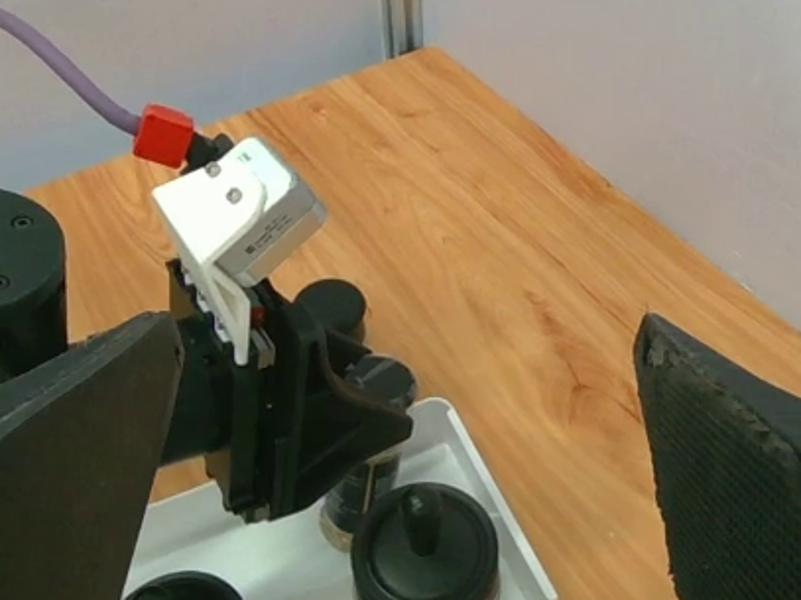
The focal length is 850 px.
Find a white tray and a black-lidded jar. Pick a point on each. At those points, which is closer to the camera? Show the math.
White tray: at (274, 561), depth ≈ 46.3 cm
Black-lidded jar: at (424, 543), depth ≈ 34.1 cm
Compare the depths: 34.1 < 46.3
Closer: black-lidded jar
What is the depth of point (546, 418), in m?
0.529
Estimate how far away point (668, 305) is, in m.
0.594
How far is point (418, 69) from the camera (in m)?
0.841
